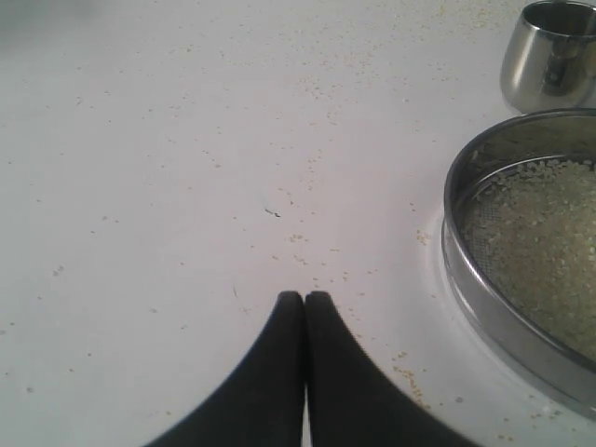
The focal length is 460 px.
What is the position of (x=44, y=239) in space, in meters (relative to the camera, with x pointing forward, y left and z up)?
(0.322, 0.175, -0.026)

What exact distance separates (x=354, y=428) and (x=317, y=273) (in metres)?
0.225

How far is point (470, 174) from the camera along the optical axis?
0.308m

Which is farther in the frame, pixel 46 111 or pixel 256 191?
pixel 46 111

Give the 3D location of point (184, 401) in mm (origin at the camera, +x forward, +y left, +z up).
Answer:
(235, 57, -101)

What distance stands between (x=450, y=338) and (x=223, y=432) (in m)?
0.215

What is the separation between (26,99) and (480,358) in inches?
18.39

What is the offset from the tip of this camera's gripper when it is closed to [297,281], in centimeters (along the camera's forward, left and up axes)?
(16.3, 0.1, -1.7)

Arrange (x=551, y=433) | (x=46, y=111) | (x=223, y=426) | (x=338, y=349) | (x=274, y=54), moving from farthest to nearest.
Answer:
1. (x=274, y=54)
2. (x=46, y=111)
3. (x=551, y=433)
4. (x=338, y=349)
5. (x=223, y=426)

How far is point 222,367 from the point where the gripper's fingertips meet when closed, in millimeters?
145

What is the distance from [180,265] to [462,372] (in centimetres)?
17.7

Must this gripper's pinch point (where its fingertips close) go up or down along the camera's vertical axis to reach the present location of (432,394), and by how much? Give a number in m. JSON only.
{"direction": "down", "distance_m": 0.063}

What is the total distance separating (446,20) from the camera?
1.716 feet

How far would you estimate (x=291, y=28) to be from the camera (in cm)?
54.1

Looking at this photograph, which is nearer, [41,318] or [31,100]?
[41,318]

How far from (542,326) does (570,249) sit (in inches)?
2.38

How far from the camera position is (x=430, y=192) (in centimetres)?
33.3

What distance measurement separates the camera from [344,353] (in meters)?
0.085

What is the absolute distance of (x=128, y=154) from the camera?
1.270ft

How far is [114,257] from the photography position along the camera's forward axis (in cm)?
30.6

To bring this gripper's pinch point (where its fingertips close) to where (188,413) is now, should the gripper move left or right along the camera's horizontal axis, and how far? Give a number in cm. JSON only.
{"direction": "left", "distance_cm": 5.6}

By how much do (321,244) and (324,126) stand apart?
135 millimetres

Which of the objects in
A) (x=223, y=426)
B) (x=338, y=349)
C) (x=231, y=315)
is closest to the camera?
(x=223, y=426)

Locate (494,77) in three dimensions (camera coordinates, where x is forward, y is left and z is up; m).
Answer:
(0.433, -0.186, 0.117)

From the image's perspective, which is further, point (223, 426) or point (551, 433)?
point (551, 433)

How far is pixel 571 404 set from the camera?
0.222 metres

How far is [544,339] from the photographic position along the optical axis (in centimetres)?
19.7
